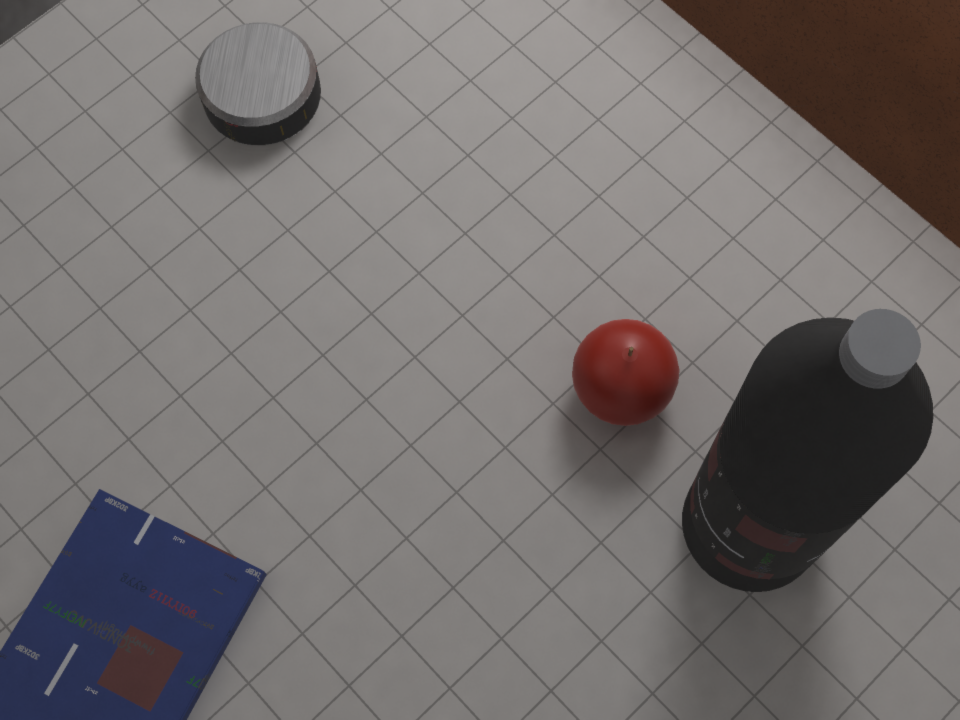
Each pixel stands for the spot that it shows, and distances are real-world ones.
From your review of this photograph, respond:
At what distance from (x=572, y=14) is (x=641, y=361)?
1.007ft

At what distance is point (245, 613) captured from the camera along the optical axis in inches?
32.51

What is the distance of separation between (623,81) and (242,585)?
446mm

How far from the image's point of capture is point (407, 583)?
2.728ft

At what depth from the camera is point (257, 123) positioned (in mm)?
915

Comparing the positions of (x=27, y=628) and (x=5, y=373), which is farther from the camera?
(x=5, y=373)

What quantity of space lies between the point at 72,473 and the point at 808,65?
2.080 feet

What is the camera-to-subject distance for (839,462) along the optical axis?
597mm

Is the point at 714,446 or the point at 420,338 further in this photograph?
the point at 420,338

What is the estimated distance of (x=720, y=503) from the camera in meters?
0.723

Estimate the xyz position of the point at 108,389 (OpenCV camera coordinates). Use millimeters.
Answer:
(-247, 20, 880)

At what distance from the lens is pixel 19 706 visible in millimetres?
796

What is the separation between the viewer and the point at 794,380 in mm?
597

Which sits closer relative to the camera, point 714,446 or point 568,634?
point 714,446

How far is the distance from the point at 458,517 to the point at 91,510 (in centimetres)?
23.2

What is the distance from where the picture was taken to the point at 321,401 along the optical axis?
87.5 centimetres

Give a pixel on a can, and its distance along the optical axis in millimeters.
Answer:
[258,83], 923 millimeters

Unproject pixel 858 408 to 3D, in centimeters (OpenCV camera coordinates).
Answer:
(16.4, 2.1, 57.5)
